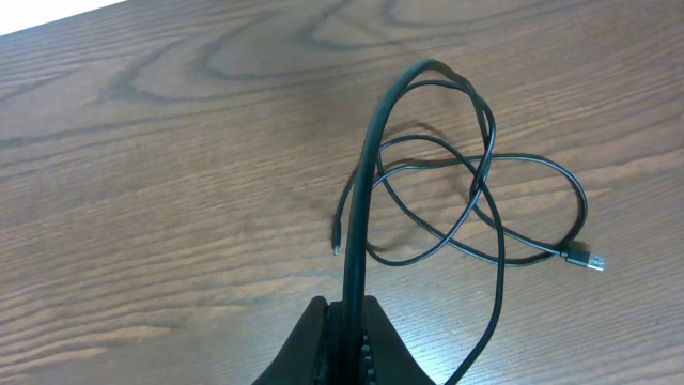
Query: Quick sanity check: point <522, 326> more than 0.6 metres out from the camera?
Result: No
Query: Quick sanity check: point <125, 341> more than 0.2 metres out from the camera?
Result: Yes
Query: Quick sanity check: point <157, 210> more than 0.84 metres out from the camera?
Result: No
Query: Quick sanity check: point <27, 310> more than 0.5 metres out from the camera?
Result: No
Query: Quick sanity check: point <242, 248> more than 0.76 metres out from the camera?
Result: No
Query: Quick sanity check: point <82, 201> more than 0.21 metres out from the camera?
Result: Yes
